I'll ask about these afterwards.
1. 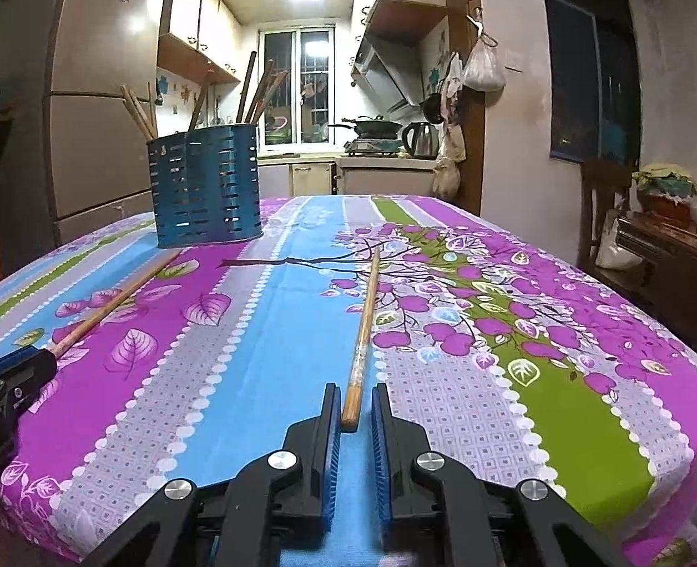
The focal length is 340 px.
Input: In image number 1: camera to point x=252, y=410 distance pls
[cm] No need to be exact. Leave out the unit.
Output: 13
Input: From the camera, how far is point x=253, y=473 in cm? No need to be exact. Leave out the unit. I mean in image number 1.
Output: 7
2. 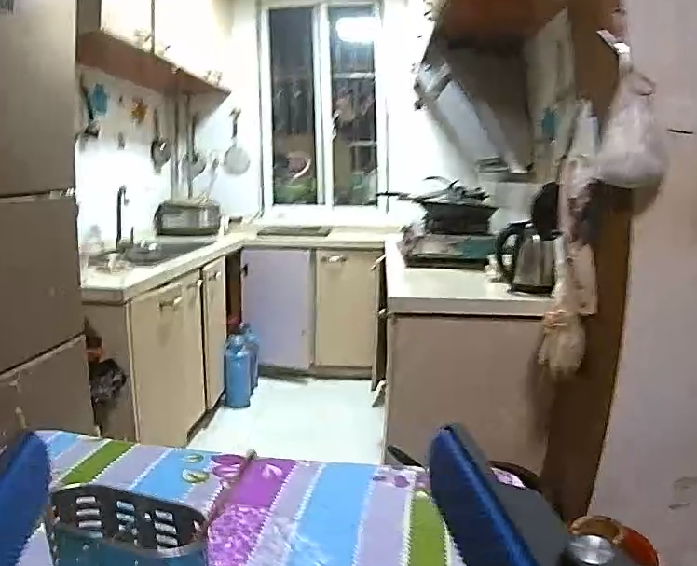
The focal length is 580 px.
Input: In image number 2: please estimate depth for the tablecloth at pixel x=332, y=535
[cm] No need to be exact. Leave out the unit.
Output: 61
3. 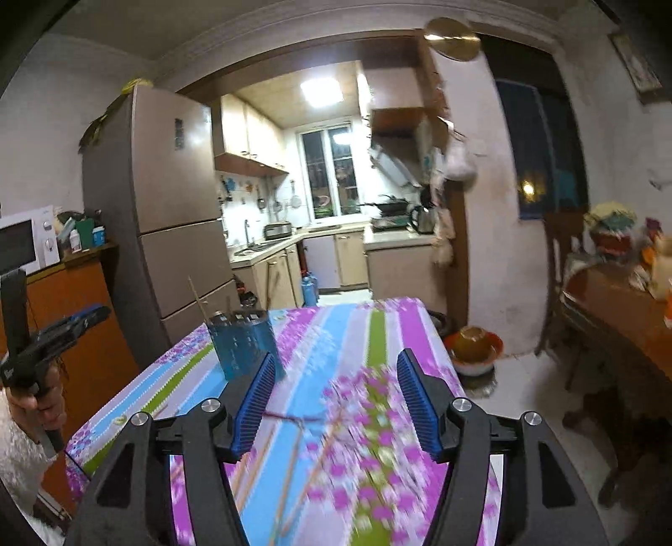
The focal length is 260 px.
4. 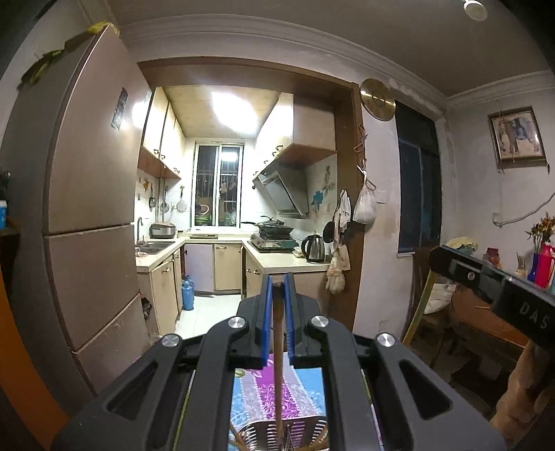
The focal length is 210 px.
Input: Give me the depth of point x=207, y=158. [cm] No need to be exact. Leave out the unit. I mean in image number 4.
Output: 309
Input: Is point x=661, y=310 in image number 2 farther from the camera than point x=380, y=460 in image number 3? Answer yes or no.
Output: Yes
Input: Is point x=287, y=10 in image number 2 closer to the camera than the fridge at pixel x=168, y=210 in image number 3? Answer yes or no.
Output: No
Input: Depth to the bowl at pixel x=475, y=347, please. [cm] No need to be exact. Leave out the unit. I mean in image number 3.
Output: 117
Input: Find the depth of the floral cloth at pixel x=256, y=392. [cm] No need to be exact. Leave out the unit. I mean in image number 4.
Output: 41
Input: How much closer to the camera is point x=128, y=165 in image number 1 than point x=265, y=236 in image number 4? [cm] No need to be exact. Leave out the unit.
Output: 124
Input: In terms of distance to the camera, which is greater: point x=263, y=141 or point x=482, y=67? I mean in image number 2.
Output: point x=263, y=141
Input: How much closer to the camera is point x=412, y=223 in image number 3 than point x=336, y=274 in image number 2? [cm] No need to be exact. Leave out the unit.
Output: 132
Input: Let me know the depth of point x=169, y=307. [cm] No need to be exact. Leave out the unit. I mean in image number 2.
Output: 198
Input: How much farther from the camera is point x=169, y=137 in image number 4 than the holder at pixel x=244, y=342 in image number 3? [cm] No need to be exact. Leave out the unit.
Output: 148
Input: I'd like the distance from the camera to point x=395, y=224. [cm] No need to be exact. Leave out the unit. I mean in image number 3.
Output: 206
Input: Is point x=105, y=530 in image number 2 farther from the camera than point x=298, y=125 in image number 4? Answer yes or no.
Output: No
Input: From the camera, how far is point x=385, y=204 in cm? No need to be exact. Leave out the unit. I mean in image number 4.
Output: 132
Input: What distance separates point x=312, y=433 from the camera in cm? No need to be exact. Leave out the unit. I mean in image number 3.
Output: 34
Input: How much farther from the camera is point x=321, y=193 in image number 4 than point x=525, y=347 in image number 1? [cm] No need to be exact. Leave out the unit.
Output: 168
